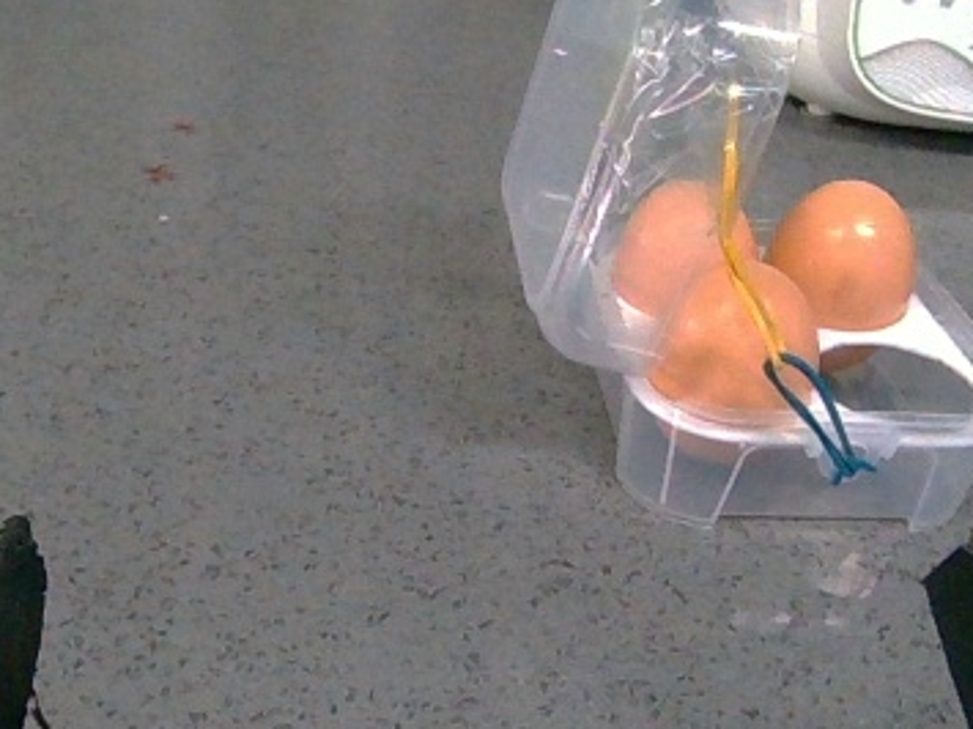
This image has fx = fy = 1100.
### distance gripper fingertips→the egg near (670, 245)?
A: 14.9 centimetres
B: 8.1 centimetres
A

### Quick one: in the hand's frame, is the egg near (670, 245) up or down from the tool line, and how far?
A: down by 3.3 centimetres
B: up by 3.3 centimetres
A

